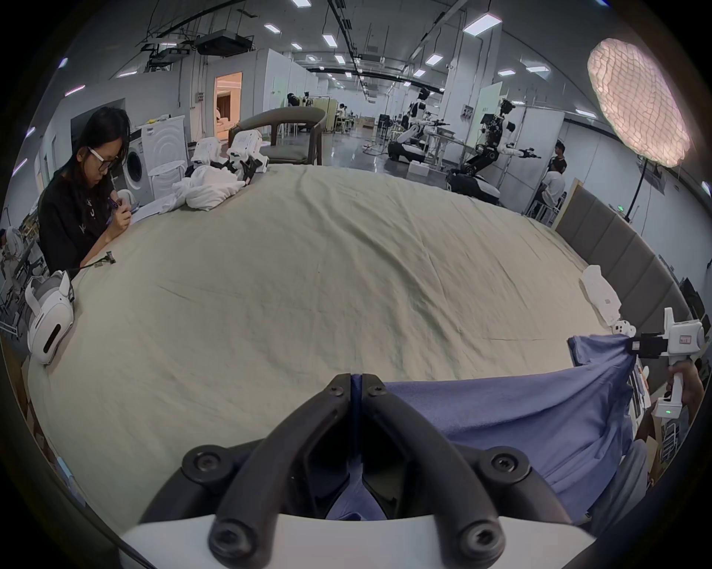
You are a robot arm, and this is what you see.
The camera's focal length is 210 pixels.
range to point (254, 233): 379 mm
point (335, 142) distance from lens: 4349 mm
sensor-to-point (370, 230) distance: 434 mm
